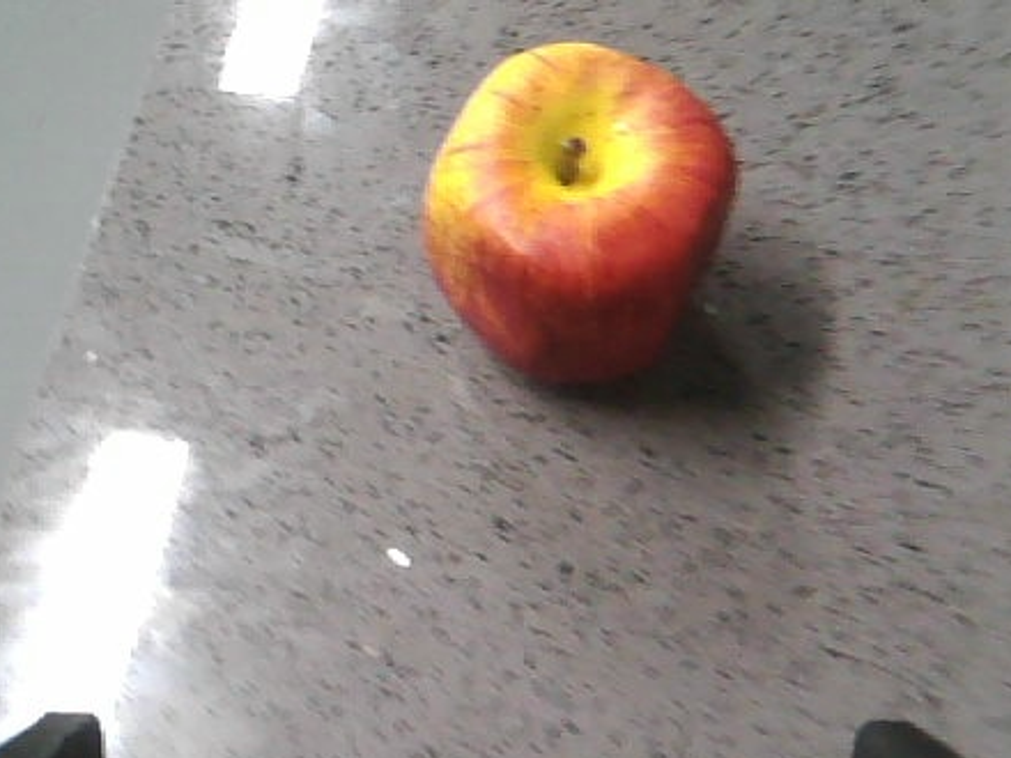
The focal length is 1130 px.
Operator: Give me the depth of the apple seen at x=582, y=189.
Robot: 235 millimeters.
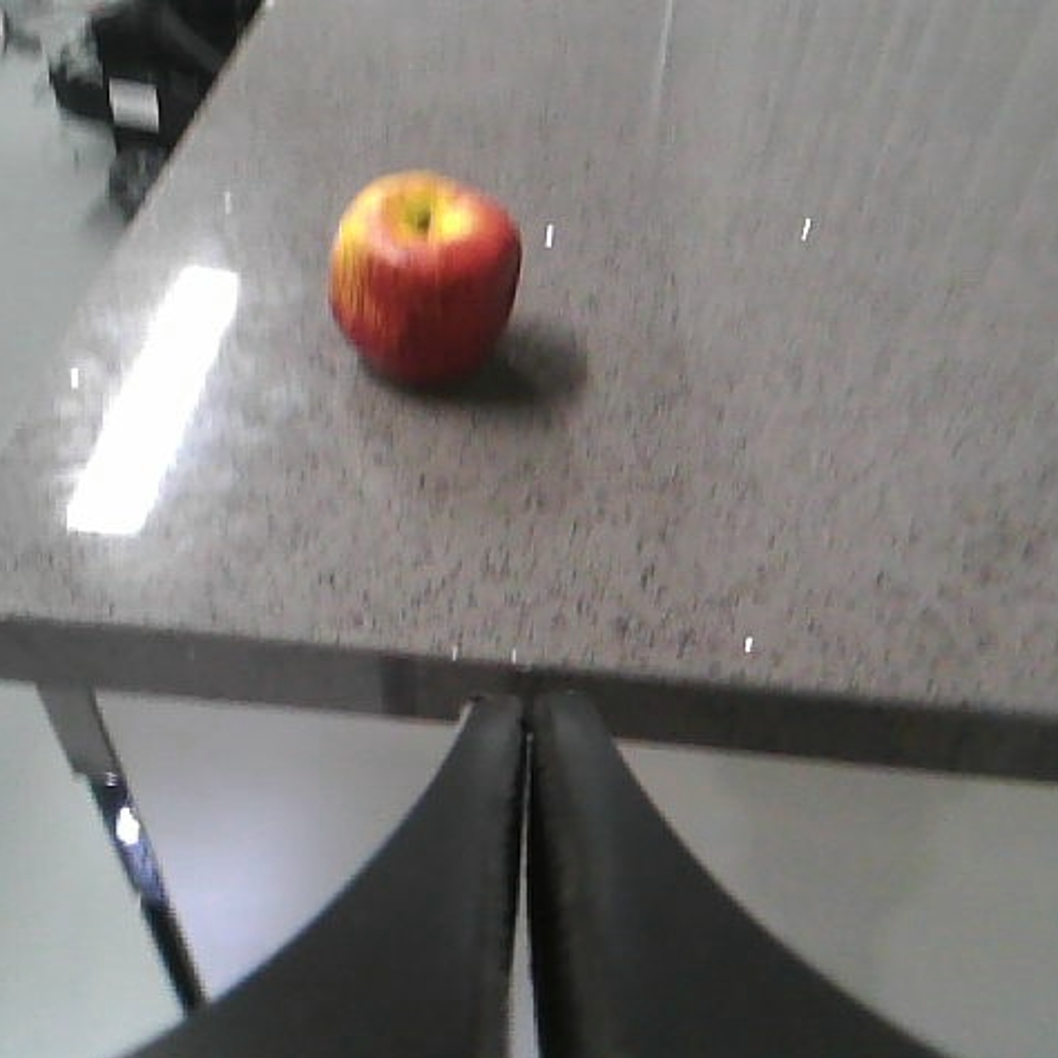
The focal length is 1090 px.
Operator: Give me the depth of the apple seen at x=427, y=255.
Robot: 387 millimeters.
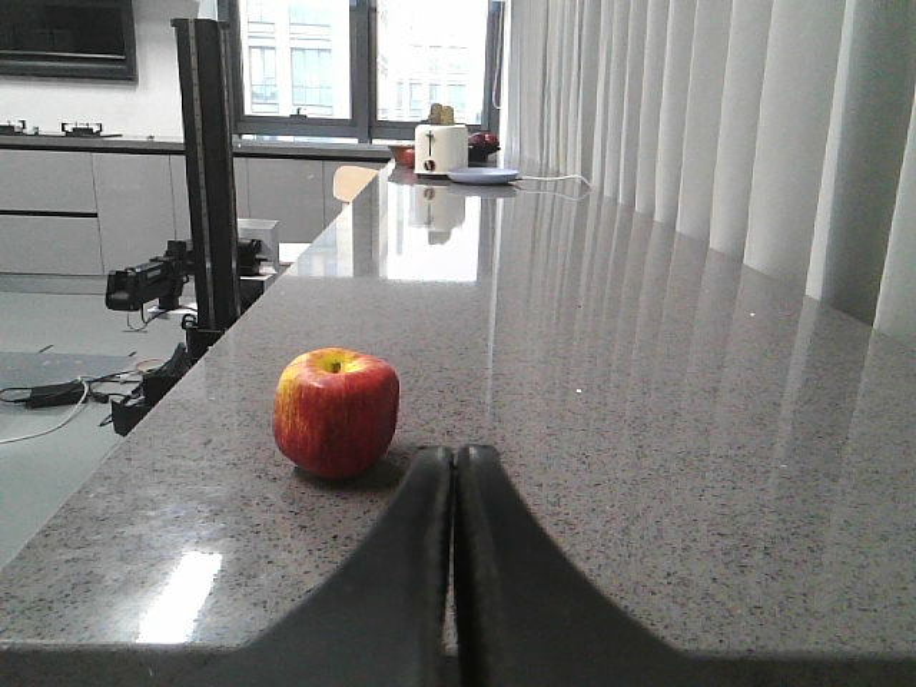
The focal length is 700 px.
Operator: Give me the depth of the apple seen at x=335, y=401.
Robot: 383 millimeters.
